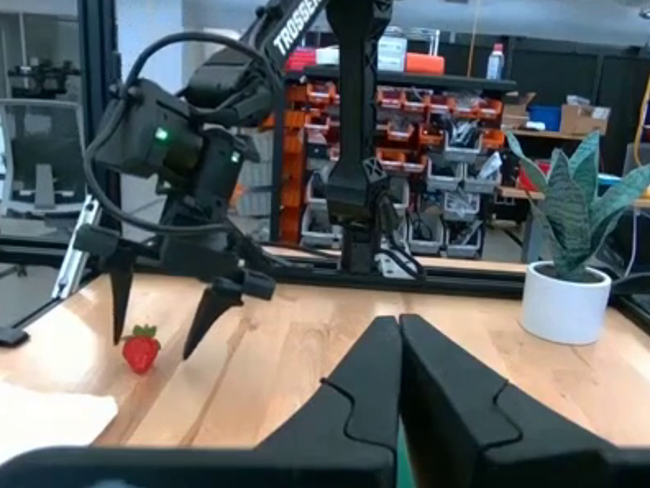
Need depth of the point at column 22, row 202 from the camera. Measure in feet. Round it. 11 ft
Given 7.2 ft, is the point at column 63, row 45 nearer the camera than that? No
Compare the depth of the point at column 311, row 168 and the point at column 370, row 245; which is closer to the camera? The point at column 370, row 245
